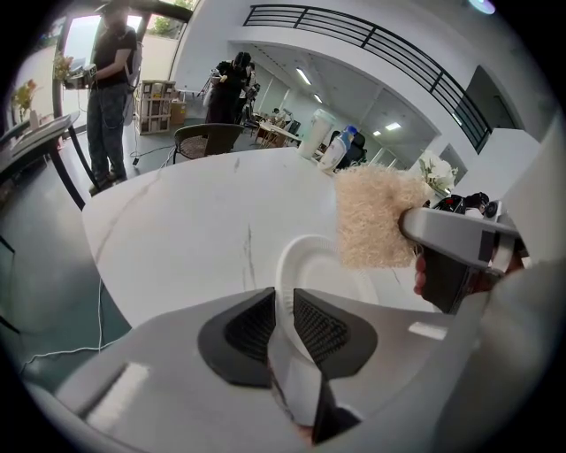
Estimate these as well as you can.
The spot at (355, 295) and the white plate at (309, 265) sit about 7.9 centimeters from each other.
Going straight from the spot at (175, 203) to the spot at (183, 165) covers 8.9 centimeters.
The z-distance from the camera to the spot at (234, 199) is 17.4 centimeters.
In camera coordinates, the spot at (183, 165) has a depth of 17.4 centimeters.
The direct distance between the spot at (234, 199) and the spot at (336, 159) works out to 43.5 centimeters.
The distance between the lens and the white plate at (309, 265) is 15.0 centimeters.
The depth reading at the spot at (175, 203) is 12.8 centimeters.
